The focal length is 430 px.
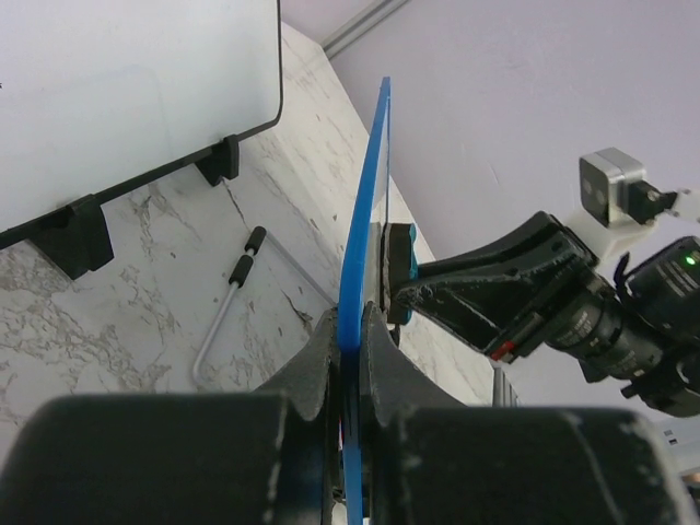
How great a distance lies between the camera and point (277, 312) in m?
0.319

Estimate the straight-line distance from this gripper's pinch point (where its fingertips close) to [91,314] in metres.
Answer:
0.130

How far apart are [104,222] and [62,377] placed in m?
0.066

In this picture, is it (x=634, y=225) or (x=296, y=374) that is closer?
(x=296, y=374)

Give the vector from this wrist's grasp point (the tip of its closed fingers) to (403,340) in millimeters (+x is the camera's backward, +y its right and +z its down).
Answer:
(-354, 57, 71)

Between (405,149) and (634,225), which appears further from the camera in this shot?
(405,149)

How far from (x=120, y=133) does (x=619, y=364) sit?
0.358m

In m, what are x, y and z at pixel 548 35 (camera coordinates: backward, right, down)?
(-0.716, 0.325, -0.386)

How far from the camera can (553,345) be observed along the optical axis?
31.3 centimetres

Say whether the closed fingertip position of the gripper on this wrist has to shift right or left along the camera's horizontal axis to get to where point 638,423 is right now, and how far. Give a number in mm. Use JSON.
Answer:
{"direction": "right", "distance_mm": 24}

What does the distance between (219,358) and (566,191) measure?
713 millimetres

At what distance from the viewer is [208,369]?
24.0cm

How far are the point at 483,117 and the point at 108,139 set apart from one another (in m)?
0.712

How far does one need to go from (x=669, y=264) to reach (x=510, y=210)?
0.529 m

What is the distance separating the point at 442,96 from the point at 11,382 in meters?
0.782

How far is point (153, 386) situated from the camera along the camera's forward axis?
20.7cm

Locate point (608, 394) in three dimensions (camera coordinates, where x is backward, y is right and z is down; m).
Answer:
(-0.831, 0.494, 0.255)

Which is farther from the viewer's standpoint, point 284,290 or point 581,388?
point 581,388

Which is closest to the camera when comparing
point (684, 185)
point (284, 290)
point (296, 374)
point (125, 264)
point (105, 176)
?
point (296, 374)

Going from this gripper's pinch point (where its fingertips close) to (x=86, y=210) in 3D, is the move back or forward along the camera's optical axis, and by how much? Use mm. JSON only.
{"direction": "forward", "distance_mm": 24}

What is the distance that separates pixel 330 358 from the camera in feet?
0.320

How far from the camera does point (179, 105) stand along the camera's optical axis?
24.5 centimetres

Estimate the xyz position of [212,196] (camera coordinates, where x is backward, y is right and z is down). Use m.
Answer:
(-0.314, -0.105, -0.050)

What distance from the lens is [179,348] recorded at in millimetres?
231

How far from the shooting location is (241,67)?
1.032ft

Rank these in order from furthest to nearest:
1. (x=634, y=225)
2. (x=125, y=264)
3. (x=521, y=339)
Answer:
(x=521, y=339)
(x=634, y=225)
(x=125, y=264)

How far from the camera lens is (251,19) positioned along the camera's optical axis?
0.322 m
